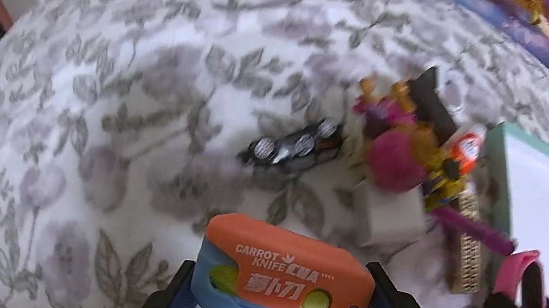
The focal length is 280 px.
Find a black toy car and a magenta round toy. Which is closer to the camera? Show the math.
Black toy car: at (295, 149), depth ≈ 17.2 cm
Magenta round toy: at (394, 163), depth ≈ 14.2 cm
Depths: 14.2 < 17.2
Closer to the camera: magenta round toy
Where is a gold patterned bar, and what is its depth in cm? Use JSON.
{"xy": [470, 261], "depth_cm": 16.8}
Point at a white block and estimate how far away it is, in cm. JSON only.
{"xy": [394, 221], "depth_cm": 16.3}
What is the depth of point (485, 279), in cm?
17.7
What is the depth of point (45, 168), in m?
0.186
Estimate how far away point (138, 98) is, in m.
0.211
